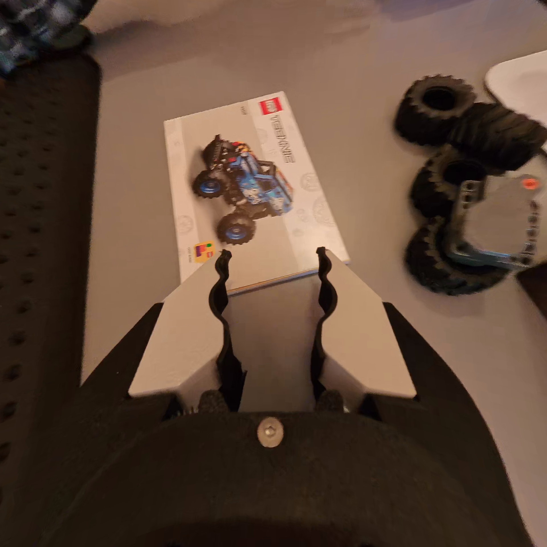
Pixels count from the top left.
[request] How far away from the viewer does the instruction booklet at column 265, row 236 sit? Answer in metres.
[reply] Approximately 0.184 metres
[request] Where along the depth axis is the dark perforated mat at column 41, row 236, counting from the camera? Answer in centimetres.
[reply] Approximately 17.9 centimetres
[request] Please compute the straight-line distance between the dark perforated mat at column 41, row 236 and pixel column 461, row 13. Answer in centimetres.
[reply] Approximately 47.9 centimetres
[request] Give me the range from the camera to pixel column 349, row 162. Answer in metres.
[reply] Approximately 0.203 metres
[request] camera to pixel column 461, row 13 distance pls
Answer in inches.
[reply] Approximately 10.1 inches
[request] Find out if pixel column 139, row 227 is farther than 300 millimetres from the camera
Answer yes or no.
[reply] No
